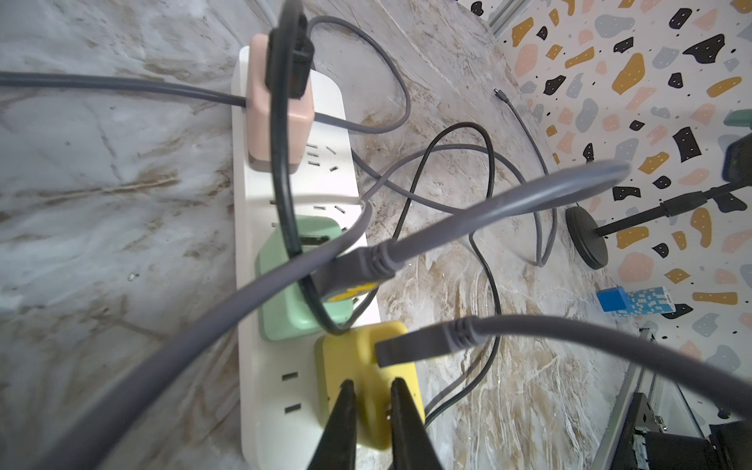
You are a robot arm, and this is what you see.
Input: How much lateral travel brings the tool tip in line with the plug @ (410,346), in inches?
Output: 0.5 in right
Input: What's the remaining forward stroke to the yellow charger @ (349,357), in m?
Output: Roughly 0.010 m
